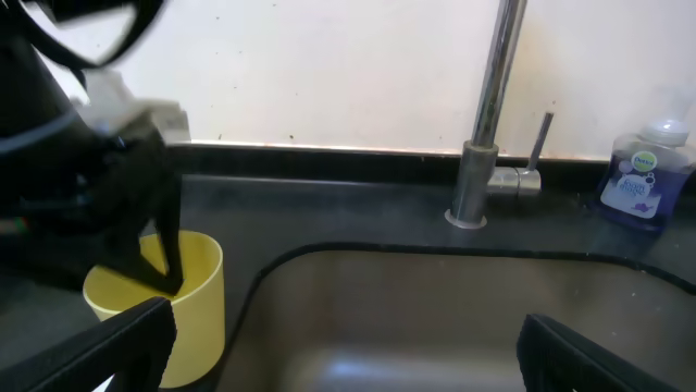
If things can only be pushed rightward in the camera's view, which of the yellow cup at 114,293 or the faucet at 484,179 should be pushed to widen the gap between them? -> the faucet
After rotating the picture a whole turn, is the faucet at 484,179 on the right or left of the yellow cup at 114,293? -> right
If depth is the z coordinate along the optical axis, pointing away from the lens, is the depth of the faucet at 484,179 higher than that of the yellow cup at 114,293? -> yes
